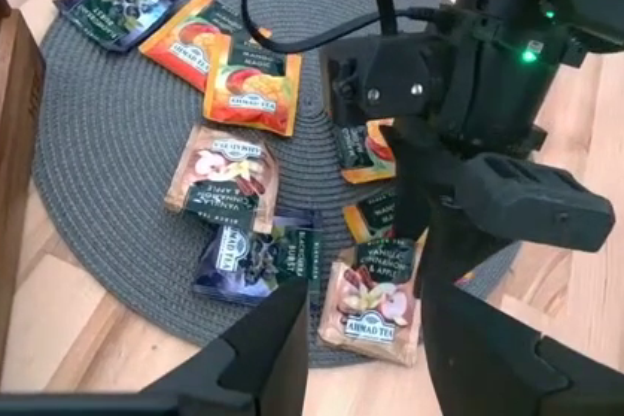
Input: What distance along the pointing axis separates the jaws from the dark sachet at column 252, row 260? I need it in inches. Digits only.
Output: 6.6
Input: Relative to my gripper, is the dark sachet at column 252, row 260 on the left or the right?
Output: left
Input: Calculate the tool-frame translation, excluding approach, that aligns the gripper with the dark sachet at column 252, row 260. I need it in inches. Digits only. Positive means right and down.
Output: (-2.1, 2.7)
